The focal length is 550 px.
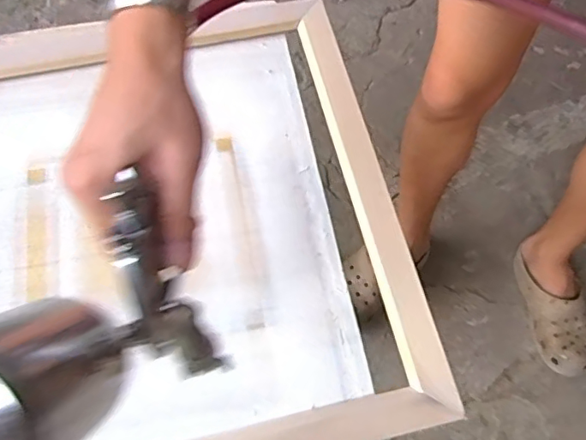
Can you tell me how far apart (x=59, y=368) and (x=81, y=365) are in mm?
15

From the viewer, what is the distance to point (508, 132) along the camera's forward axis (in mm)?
1195

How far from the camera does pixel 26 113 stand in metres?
0.638

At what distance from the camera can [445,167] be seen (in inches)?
30.98

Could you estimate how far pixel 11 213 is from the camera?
581 mm

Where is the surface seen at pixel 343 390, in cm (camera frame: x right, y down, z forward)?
(4.8, 16.1, 51.2)

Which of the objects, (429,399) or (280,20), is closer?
(429,399)

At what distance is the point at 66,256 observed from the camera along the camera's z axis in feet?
1.835

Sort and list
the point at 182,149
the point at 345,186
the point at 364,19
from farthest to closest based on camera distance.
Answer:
the point at 364,19 → the point at 345,186 → the point at 182,149

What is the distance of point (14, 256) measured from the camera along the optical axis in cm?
56.1

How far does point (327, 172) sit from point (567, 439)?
67.5cm

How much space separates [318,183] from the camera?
1.980 feet

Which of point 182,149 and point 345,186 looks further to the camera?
point 345,186

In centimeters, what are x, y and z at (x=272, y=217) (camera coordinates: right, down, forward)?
(-2.2, -0.3, 58.6)

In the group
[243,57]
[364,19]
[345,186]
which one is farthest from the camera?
[364,19]

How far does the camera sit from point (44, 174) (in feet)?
1.980

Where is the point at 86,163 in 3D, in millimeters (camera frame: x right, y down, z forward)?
(-107, -29, 286)

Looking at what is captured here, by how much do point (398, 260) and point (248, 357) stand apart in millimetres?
180

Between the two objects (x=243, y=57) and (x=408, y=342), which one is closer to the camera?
(x=408, y=342)

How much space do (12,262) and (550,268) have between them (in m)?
0.836

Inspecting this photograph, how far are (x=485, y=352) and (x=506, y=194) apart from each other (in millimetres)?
329

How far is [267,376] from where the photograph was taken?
0.518 meters

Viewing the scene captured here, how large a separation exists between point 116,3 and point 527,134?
42.19 inches
